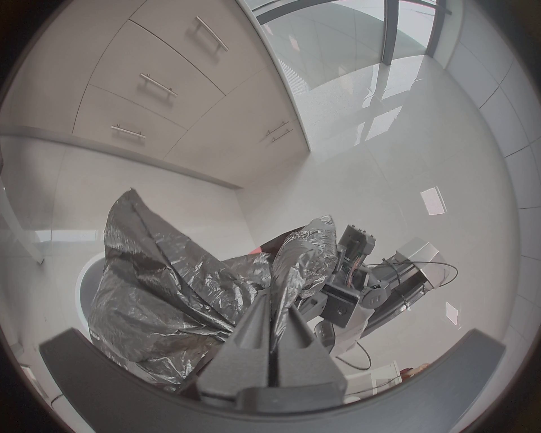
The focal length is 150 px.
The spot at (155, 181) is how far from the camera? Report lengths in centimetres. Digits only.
65.1
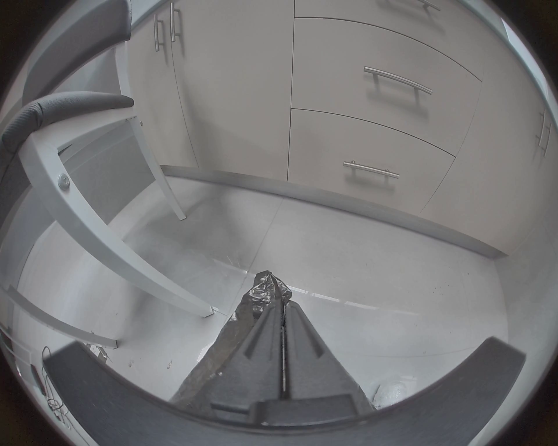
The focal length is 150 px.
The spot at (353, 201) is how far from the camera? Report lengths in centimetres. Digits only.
51.0
